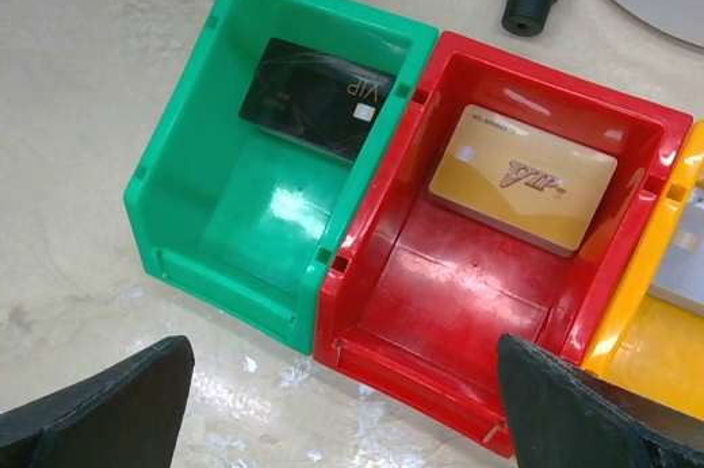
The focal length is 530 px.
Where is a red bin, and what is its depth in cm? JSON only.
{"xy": [424, 288], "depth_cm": 32.3}
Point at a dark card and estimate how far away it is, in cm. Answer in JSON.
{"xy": [310, 96], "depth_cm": 31.6}
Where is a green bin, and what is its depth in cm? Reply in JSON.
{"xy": [241, 211], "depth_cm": 35.3}
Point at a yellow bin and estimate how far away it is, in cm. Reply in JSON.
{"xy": [665, 353], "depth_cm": 29.3}
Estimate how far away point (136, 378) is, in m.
0.111
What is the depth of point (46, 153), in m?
0.392
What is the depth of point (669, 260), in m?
0.270
